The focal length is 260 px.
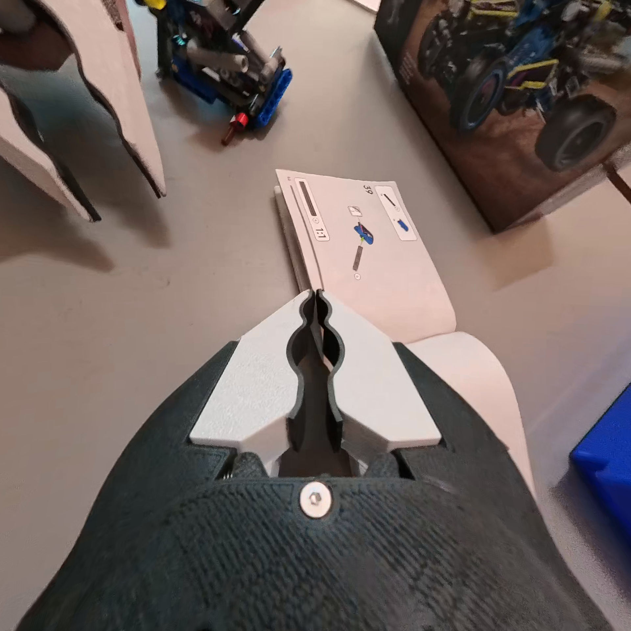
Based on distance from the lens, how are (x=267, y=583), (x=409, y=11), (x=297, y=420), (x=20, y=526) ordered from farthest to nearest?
(x=409, y=11) > (x=20, y=526) > (x=297, y=420) > (x=267, y=583)

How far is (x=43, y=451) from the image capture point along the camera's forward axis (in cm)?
13.1

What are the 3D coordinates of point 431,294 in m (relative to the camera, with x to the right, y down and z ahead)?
(0.083, -0.015, 0.190)

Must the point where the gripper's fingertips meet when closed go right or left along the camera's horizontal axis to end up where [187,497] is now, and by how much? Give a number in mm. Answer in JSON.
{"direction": "left", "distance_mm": 24}

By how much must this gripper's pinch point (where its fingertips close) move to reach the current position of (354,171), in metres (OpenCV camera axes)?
(0.033, -0.106, 0.068)

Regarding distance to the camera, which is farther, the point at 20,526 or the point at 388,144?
the point at 388,144

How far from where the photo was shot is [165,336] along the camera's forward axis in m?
0.157

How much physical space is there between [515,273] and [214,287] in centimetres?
23.9

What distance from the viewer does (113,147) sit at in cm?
18.6

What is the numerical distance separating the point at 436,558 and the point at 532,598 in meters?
0.013

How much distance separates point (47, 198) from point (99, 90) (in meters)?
0.093

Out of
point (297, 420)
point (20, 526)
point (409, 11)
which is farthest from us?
point (409, 11)

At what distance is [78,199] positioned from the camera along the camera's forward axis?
0.418ft

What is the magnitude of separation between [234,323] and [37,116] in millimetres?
199

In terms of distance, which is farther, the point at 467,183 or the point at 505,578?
the point at 467,183

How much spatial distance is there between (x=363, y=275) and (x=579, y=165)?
148mm

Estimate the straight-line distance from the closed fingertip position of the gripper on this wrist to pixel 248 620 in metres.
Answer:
0.129

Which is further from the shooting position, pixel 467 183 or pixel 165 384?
pixel 467 183

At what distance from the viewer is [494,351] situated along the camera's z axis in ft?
0.641

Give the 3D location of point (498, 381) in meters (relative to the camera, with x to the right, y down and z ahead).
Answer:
(0.105, 0.038, 0.152)

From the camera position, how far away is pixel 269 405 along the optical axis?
0.236ft

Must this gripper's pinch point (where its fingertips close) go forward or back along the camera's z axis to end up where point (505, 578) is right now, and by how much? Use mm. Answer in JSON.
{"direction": "back", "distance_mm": 112}

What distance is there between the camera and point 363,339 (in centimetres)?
9.6

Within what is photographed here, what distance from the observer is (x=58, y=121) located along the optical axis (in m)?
0.184

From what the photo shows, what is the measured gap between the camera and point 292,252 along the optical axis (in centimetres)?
18.6

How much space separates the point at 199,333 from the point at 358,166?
0.184 m

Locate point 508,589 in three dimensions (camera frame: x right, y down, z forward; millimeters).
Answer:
(29, 41, 40)
